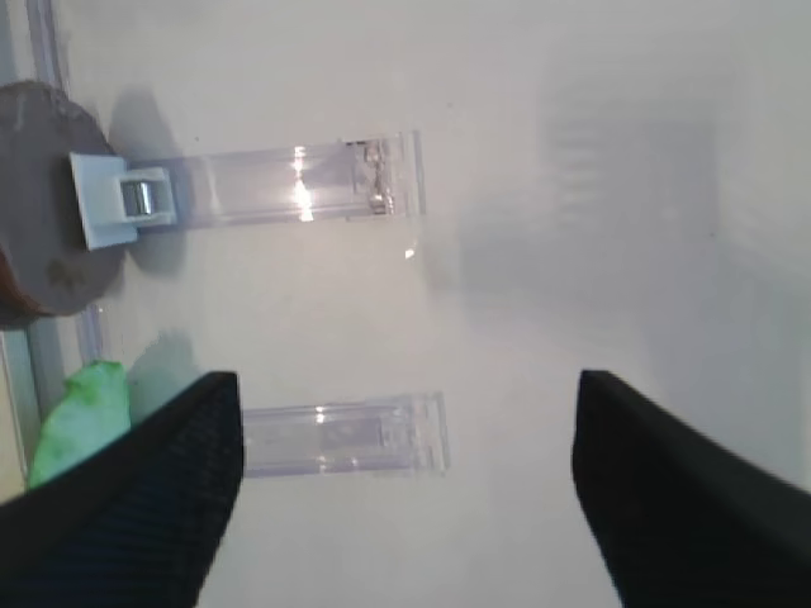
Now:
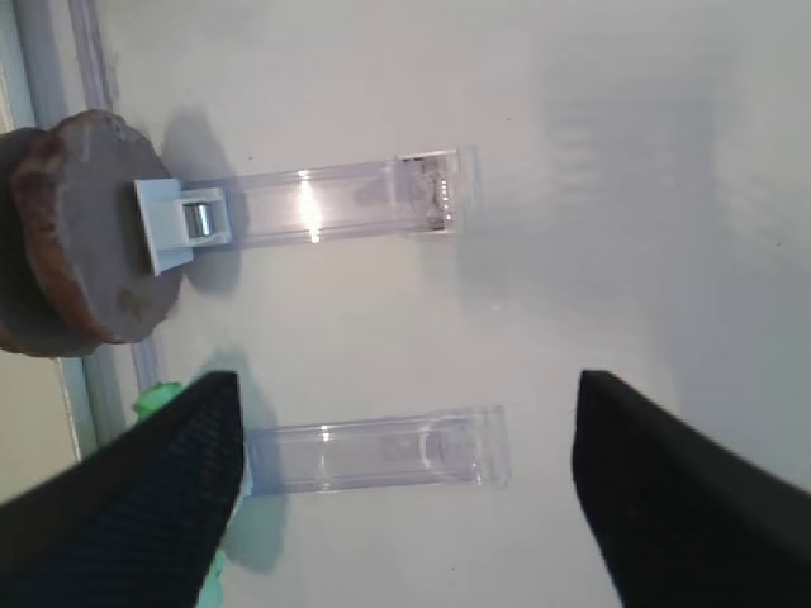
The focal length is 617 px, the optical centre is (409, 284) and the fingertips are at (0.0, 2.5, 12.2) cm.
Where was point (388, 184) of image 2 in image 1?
[332, 167]
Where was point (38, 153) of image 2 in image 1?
out of view
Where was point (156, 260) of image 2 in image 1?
[91, 235]
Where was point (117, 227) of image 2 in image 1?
[50, 199]
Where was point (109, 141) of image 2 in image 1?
[47, 113]
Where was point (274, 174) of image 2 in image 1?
[219, 155]
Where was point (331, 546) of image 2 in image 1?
[269, 533]
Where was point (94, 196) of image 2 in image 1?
[27, 168]
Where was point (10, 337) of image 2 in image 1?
out of view
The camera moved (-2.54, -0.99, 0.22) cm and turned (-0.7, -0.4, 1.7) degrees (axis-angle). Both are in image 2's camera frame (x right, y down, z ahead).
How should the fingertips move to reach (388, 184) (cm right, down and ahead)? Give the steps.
Same point in image 1: (332, 167)
Lens distortion: small
With the camera's turn undone = (332, 167) rotated by (0.7, 0.4, -1.7) degrees = (333, 162)
Parallax in x = 333 - 388 = -55 px
Pixels from centre = 333 - 409 = -76 px
Depth = (focal length × move right - pixels from centre × move ahead) / parallax = (617 × (-2.54) - (-76) × 0.22) / (-55) = (-1567.18 - (-16.72)) / (-55) = -1550.46 / (-55) = 28.2 cm
Right of the camera = (x - centre x) × depth / focal length = (388 - 409) × 28.2 / 617 = -1.0 cm
Down from the camera = (y - centre y) × depth / focal length = (184 - 284) × 28.2 / 617 = -4.6 cm
From the fingertips = (right, down, depth) - fingertips = (-1.0, -4.6, 28.2) - (0.0, 2.5, 12.2) = (-1.0, -7.1, 16.0) cm
Between the fingers? no
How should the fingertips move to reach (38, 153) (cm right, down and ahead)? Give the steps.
Same point in image 1: out of view, so can't triangulate
Estimated depth ≈ 20.6 cm
Right of the camera ≈ -12.2 cm
Down from the camera ≈ -4.3 cm
From the fingertips = (right, down, depth) - fingertips = (-12.2, -4.3, 20.6) - (0.0, 2.5, 12.2) = (-12.2, -6.8, 8.4) cm
Between the fingers? no
